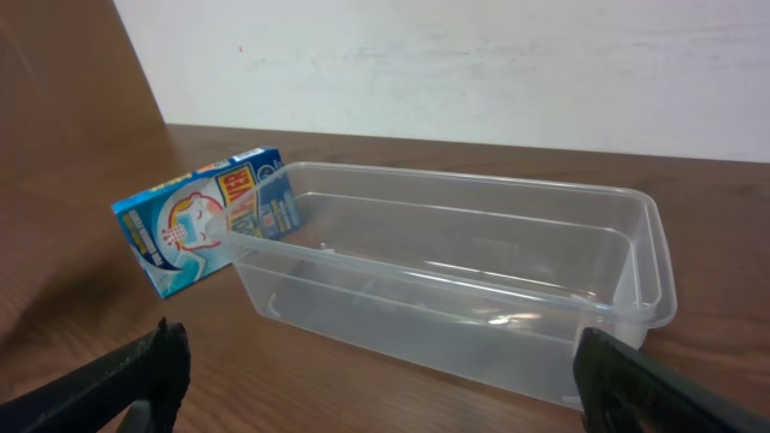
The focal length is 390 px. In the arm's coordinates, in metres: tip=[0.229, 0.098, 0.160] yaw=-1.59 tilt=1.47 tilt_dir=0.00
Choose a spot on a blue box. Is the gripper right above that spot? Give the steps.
Blue box: at (164, 215)
Where the gripper would land: below the image
Offset right in the image ≈ -0.229 m
Offset up in the image ≈ 0.258 m
Image right, in the arm's axes = (cos(yaw), sin(yaw)) = (cos(-1.59), sin(-1.59)) = (-0.019, -1.000)
Image up, in the arm's axes = (-sin(yaw), cos(yaw)) = (1.000, -0.019)
Move = offset right · image right + offset up · image up = -0.229 · (-0.019, -1.000) + 0.258 · (1.000, -0.019) = (0.262, 0.224) m
New position = tip + move = (0.229, 0.098) + (0.262, 0.224) = (0.491, 0.322) m
Length of the move = √(0.262² + 0.224²) = 0.345 m
Lined up (within 0.02 m)? 0.345 ≥ 0.02, so no
